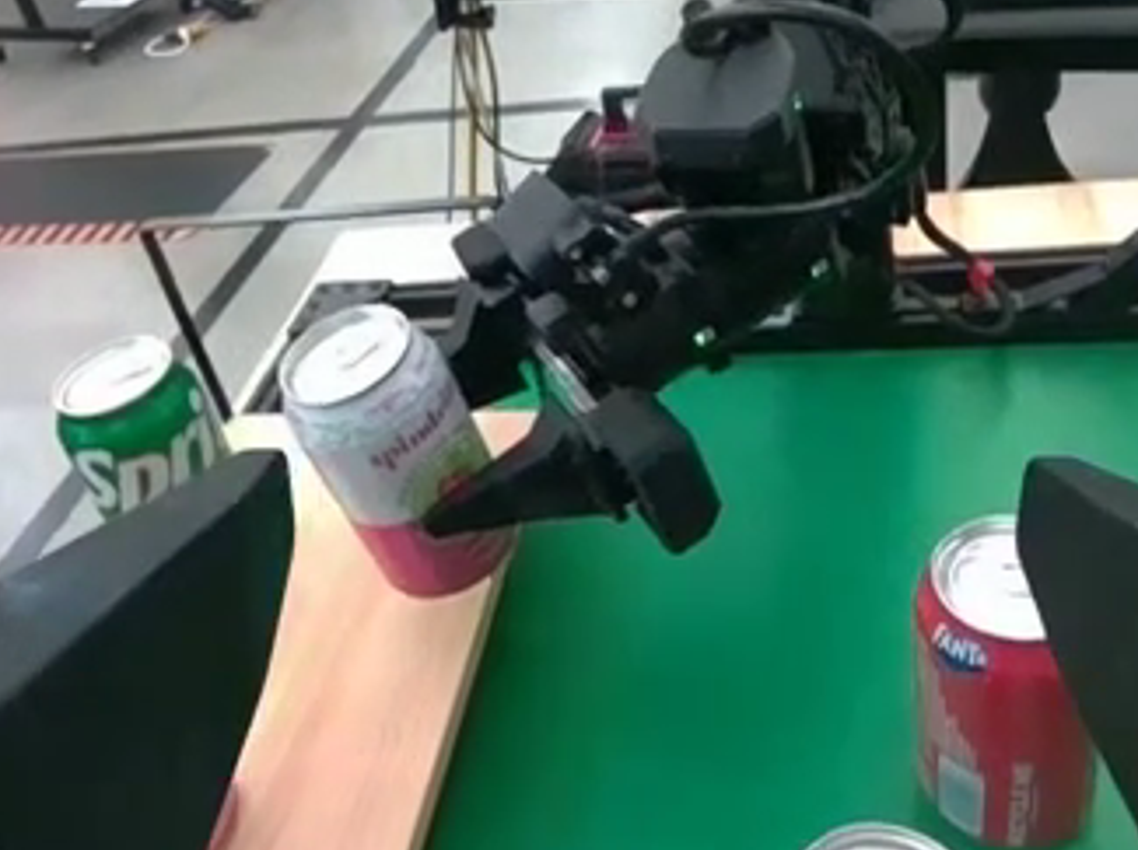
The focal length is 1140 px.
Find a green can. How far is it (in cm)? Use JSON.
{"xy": [138, 421], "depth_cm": 49.2}
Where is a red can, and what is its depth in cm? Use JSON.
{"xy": [1003, 729], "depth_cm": 38.0}
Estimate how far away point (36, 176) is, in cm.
331.2
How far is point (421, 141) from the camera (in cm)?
303.2
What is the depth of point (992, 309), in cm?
66.5
